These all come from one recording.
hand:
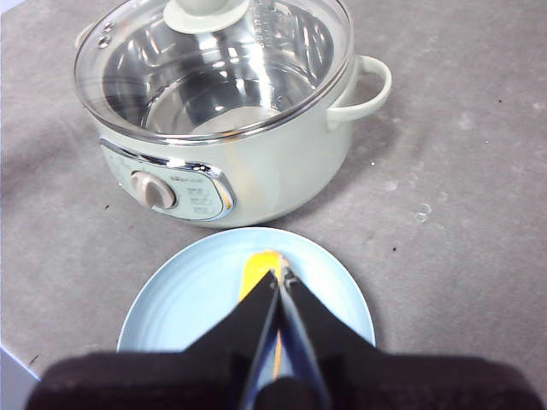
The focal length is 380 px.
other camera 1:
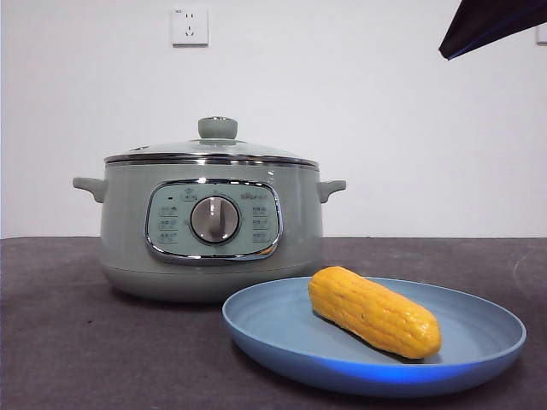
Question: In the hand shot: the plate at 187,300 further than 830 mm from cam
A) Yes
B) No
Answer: B) No

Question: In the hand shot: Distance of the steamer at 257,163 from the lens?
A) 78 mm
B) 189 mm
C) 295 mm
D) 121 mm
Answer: C) 295 mm

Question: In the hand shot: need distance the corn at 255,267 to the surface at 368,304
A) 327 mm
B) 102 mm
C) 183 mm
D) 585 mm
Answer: B) 102 mm

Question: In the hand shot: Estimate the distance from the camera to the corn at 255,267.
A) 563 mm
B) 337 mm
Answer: B) 337 mm

